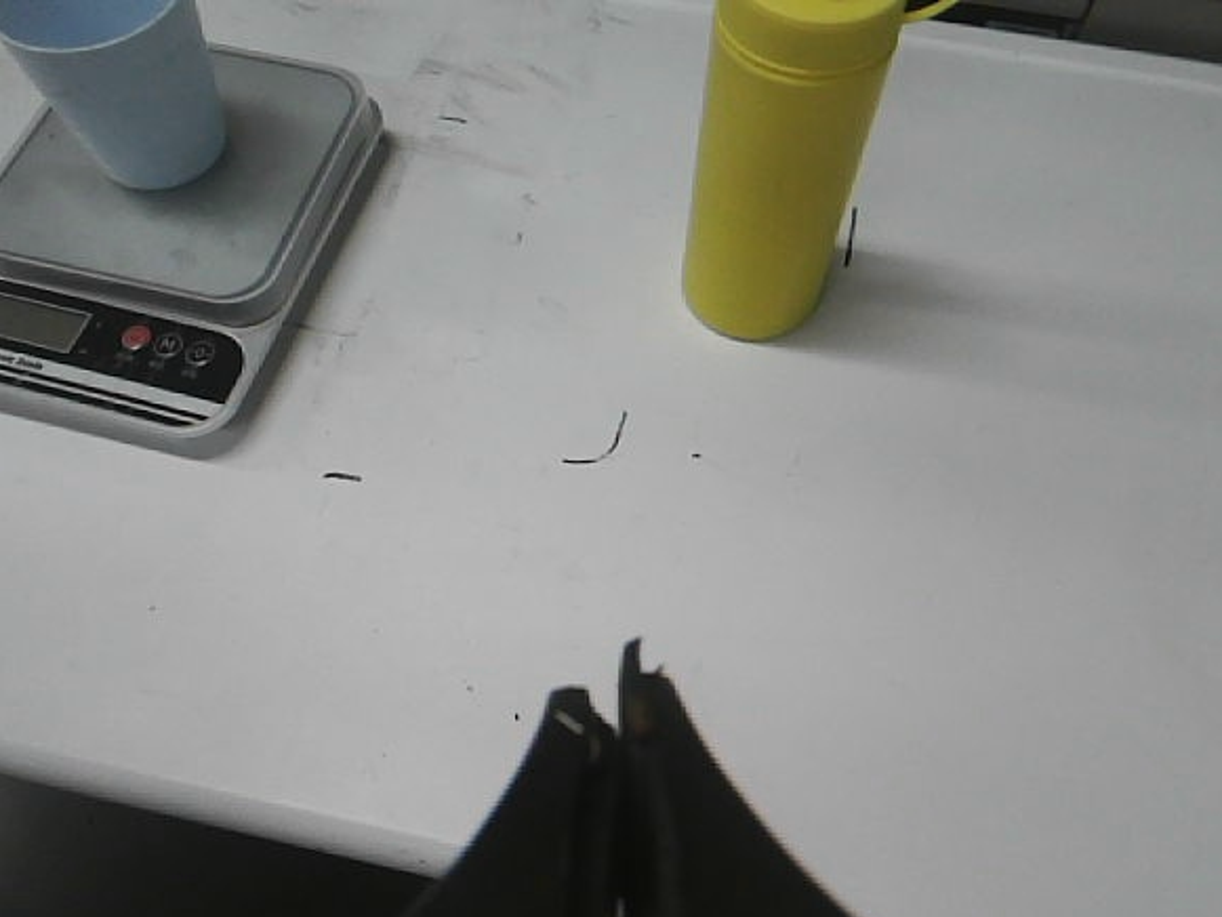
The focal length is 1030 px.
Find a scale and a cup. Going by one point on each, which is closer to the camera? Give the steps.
Scale: pixel (104, 306), depth ≈ 44.2 cm
Cup: pixel (123, 68), depth ≈ 38.6 cm
Depths: 38.6 < 44.2
Closer to the camera: cup
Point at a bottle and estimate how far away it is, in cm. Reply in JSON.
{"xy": [796, 64], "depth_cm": 33.6}
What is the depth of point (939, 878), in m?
0.354
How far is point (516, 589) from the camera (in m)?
0.406
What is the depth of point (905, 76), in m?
0.552
